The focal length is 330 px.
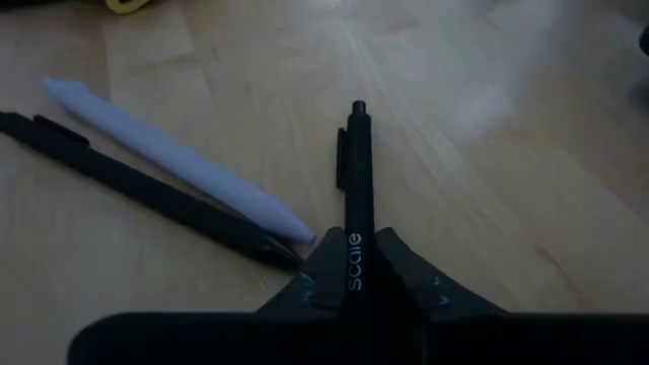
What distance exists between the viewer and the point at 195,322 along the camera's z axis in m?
0.035

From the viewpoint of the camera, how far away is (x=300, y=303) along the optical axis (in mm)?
60

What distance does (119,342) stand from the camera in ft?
0.115

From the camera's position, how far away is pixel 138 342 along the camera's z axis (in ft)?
0.115

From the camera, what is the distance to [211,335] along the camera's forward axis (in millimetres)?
35

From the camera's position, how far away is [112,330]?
0.035 meters

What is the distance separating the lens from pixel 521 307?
0.075m

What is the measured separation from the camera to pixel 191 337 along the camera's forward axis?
0.035m
